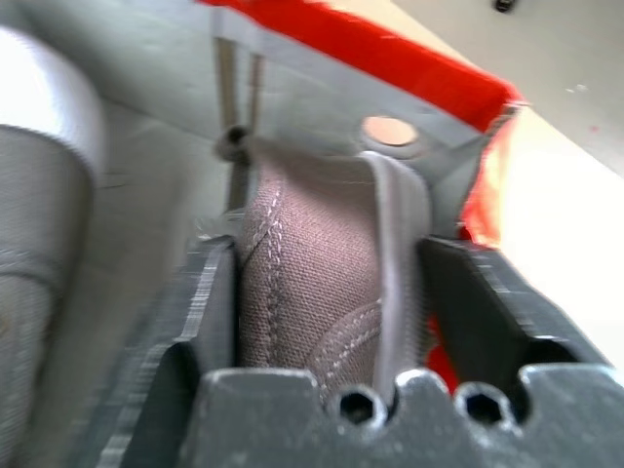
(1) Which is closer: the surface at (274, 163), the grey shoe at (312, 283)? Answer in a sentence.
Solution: Of the surface at (274, 163) and the grey shoe at (312, 283), nearest the camera position is the grey shoe at (312, 283).
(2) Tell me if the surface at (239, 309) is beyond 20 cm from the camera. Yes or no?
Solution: no
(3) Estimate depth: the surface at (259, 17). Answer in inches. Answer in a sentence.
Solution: The surface at (259, 17) appears at a camera distance of 3.7 in.
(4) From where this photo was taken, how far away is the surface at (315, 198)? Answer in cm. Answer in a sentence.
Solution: The range from the camera to the surface at (315, 198) is 10.1 cm.
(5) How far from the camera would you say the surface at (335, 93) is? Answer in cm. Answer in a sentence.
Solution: The estimated depth of the surface at (335, 93) from the camera is 10.3 cm.
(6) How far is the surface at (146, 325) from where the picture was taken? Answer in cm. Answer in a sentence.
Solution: The z-distance from the camera to the surface at (146, 325) is 6.3 cm.
